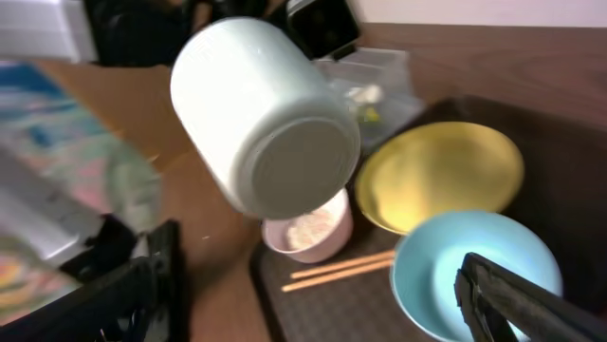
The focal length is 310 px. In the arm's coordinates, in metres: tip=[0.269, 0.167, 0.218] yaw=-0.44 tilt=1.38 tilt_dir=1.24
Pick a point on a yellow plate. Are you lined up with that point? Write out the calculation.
Yellow plate: pixel (448, 167)
Where the gripper would land if lowered straight down: below the picture
Gap right in the picture ~ 0.088 m
Gap up in the picture ~ 0.262 m
Picture right, in the arm's axes = (cos(yaw), sin(yaw)) = (cos(-0.44), sin(-0.44)) = (0.905, -0.426)
Picture up, in the arm's axes = (-sin(yaw), cos(yaw)) = (0.426, 0.905)
Move = gap right * picture right + gap up * picture up = 0.088 * (0.905, -0.426) + 0.262 * (0.426, 0.905) = (0.191, 0.200) m
New position = tip + move = (0.269, 0.167) + (0.191, 0.200) = (0.460, 0.367) m
Length of the move = sqrt(0.191**2 + 0.200**2) = 0.277 m
Lined up (within 0.02 m)? 0.277 >= 0.02, so no
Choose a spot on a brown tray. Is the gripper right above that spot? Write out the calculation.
Brown tray: pixel (344, 310)
Where the gripper would land if lowered straight down: below the picture
Gap right in the picture ~ -0.075 m
Gap up in the picture ~ 0.116 m
Picture right, in the arm's axes = (cos(yaw), sin(yaw)) = (cos(-0.44), sin(-0.44)) = (0.905, -0.426)
Picture up, in the arm's axes = (-sin(yaw), cos(yaw)) = (0.426, 0.905)
Move = gap right * picture right + gap up * picture up = -0.075 * (0.905, -0.426) + 0.116 * (0.426, 0.905) = (-0.018, 0.137) m
New position = tip + move = (0.269, 0.167) + (-0.018, 0.137) = (0.251, 0.304) m
Length of the move = sqrt((-0.018)**2 + 0.137**2) = 0.138 m
Lined up (within 0.02 m)? 0.138 >= 0.02, so no
